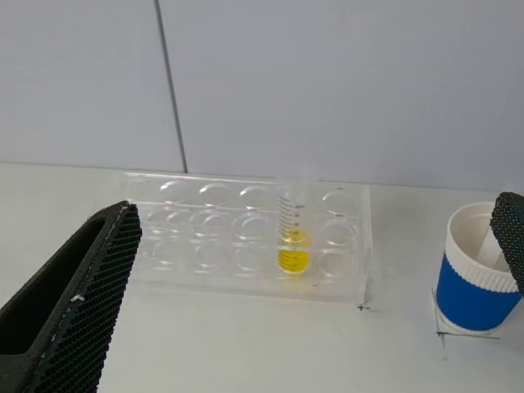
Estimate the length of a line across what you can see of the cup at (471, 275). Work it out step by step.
Physical size: about 10.3 cm
Endpoints: (453, 213), (488, 333)
Size in the image = sqrt((488 - 453)^2 + (333 - 213)^2) = 125 px
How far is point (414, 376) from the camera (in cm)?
36.4
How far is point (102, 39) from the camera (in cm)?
44.8
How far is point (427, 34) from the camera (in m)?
0.417
